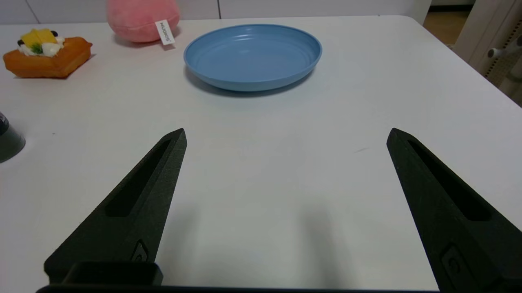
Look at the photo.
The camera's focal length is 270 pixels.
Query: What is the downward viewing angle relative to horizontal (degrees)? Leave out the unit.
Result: 43
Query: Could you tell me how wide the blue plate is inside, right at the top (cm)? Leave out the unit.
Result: 19.1
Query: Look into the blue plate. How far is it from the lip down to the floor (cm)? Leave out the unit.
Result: 2.2
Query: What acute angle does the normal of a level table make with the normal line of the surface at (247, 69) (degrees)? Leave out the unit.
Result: 1
